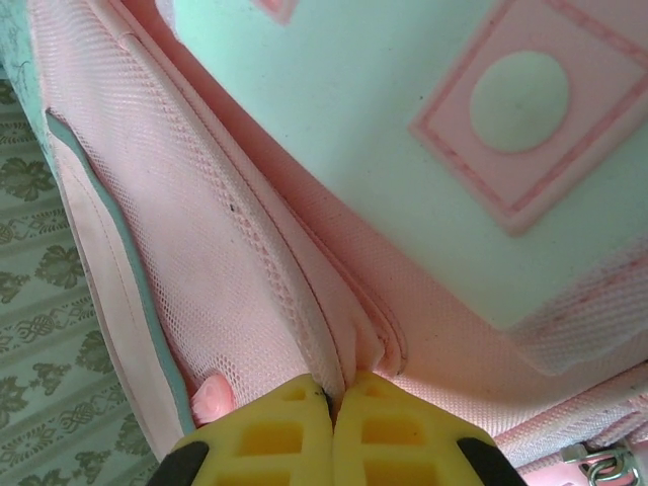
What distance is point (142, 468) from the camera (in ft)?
1.975

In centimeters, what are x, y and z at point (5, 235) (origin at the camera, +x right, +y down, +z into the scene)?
(-45.6, -1.0, 55.4)

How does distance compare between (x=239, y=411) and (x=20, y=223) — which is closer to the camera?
(x=239, y=411)

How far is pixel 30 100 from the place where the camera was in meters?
0.493

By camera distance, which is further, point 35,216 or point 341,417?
point 35,216

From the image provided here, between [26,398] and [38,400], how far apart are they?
1.5 cm

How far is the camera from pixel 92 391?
1.910ft

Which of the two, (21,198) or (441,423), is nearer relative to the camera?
(441,423)

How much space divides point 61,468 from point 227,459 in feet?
2.157

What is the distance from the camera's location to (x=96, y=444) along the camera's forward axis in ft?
1.873

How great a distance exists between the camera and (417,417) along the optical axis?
0.231ft

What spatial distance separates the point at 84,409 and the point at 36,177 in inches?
13.95

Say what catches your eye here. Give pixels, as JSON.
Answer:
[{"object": "pink stitched square", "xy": [527, 112]}, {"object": "mesh pocket", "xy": [183, 233]}]

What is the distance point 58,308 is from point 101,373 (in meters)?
0.116

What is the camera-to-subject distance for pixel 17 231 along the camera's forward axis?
56.4cm

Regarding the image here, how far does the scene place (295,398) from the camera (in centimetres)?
7.8

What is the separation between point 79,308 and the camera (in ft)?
1.950

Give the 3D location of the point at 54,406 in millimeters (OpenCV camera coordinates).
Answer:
(-384, 230, 549)
